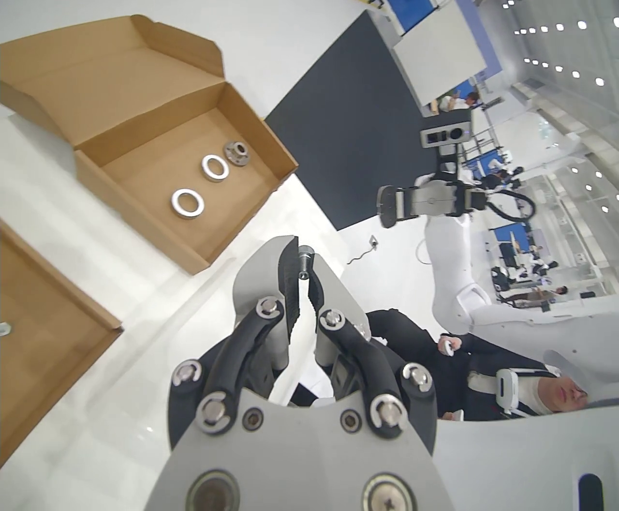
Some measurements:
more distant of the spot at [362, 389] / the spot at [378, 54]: The spot at [378, 54]
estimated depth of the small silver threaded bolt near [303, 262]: 5.1 inches
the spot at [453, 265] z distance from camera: 19.8 inches
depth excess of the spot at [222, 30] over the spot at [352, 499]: 63.5 inches
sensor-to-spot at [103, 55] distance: 15.0 inches
